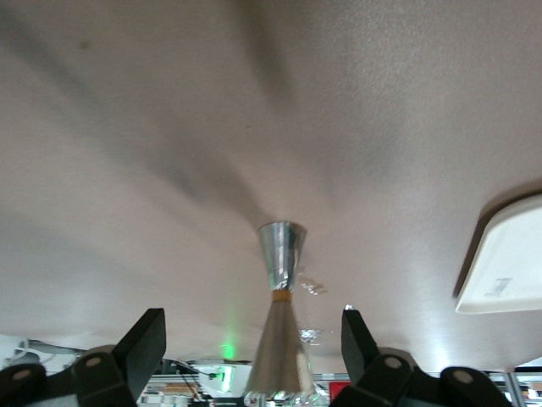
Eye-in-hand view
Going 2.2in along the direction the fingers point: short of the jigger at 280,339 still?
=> no
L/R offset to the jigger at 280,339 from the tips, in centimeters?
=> From here, 1.5cm to the right.
